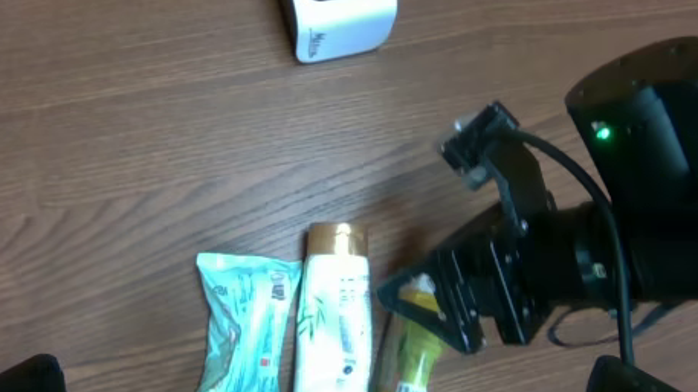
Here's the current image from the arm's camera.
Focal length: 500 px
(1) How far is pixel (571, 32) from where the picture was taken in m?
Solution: It's about 0.529 m away.
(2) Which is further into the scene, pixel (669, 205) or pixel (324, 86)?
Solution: Pixel (324, 86) lies farther out.
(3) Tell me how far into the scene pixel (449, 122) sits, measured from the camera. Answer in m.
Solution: About 0.476 m from the camera.
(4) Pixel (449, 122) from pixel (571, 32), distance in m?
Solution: Straight line: 0.176 m.
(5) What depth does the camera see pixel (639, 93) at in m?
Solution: Pixel (639, 93) sits about 0.211 m away.
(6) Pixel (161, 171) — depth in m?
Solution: That's 0.410 m.
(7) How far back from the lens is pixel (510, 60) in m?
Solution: Pixel (510, 60) sits about 0.506 m away.
